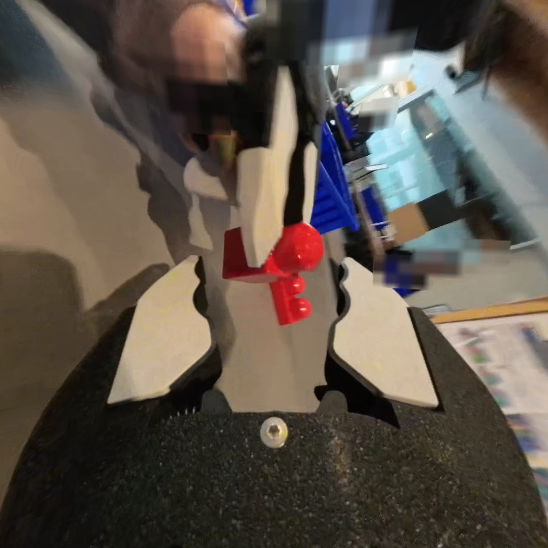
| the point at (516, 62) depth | 3.75 meters |
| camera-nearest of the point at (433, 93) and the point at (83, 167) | the point at (83, 167) |
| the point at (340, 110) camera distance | 2.86 meters |
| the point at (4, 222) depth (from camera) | 0.11 meters |
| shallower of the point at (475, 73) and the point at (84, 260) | the point at (84, 260) |
